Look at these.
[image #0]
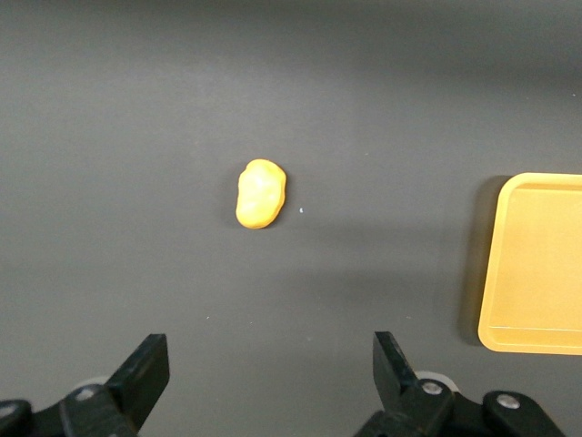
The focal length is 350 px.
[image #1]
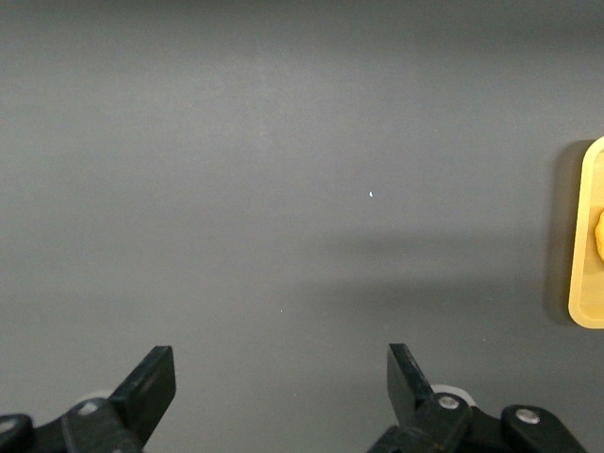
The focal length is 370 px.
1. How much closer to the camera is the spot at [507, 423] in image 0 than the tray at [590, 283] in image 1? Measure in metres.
0.425
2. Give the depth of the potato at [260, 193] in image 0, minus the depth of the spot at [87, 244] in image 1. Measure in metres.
-0.107
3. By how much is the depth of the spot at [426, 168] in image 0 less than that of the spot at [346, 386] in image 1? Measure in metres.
0.078
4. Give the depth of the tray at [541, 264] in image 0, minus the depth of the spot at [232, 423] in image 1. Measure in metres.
-0.088
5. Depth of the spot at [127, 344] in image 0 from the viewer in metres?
0.556
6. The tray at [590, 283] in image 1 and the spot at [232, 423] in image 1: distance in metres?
0.587
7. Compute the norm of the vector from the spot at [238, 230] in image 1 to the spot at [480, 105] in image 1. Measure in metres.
0.377
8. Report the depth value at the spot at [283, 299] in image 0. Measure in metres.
0.539
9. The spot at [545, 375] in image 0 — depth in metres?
0.558
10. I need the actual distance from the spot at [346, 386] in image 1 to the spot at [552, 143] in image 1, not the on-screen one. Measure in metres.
0.459
